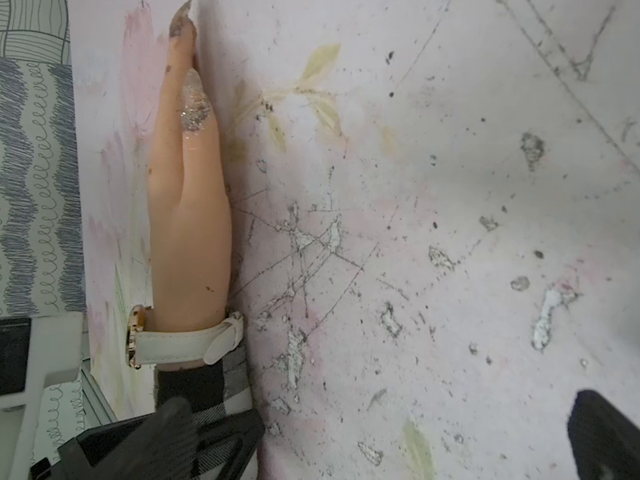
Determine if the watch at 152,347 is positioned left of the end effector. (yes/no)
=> yes
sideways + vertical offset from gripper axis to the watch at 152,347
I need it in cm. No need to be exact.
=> 13 to the left and 9 down
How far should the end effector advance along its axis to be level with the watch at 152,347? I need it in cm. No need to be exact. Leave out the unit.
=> 10
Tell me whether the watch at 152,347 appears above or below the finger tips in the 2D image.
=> above
